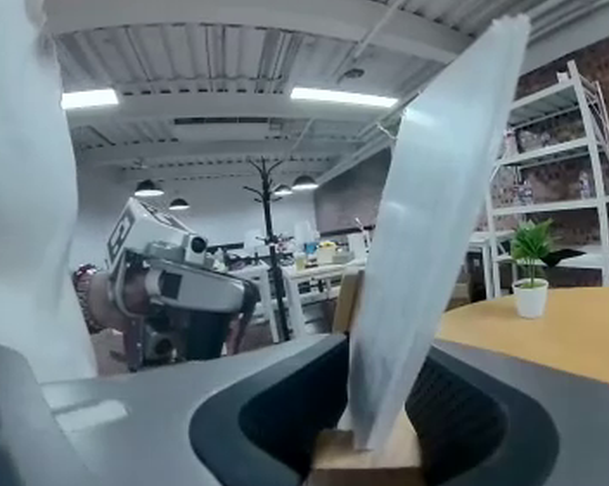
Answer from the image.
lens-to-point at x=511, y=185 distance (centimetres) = 209
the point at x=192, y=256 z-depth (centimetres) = 29
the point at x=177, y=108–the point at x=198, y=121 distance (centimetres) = 43
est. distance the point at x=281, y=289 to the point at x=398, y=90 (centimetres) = 325
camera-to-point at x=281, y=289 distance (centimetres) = 234
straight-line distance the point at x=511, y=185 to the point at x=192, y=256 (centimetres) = 294
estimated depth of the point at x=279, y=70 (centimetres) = 285
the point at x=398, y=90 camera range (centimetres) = 331
